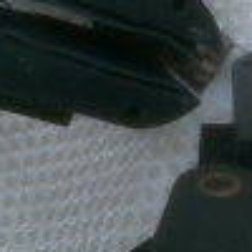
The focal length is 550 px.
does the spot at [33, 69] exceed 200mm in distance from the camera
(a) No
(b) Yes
(a) No

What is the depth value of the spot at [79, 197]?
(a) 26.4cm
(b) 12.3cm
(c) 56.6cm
(b) 12.3cm

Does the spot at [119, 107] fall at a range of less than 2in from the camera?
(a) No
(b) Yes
(a) No

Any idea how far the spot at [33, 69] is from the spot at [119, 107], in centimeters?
1.6cm

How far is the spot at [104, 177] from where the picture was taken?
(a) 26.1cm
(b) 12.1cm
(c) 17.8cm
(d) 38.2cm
(b) 12.1cm

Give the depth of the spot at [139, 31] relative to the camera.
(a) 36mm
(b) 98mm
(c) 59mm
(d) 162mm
(b) 98mm

